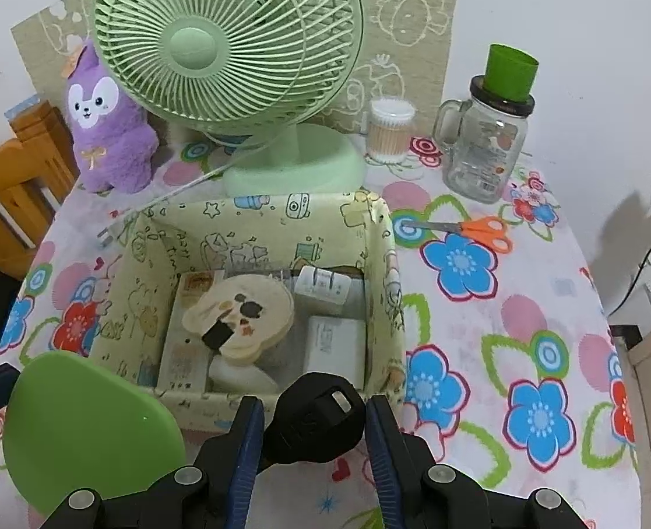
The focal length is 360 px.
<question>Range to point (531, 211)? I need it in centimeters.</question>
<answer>~40.2 cm</answer>
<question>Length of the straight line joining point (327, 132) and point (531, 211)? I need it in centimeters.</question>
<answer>~28.1 cm</answer>
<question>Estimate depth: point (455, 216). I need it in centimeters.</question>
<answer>~39.1 cm</answer>
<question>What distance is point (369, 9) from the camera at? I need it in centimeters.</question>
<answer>~35.2 cm</answer>
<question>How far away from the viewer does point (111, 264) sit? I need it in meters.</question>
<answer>~0.357 m</answer>
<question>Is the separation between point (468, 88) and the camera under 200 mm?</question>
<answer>no</answer>
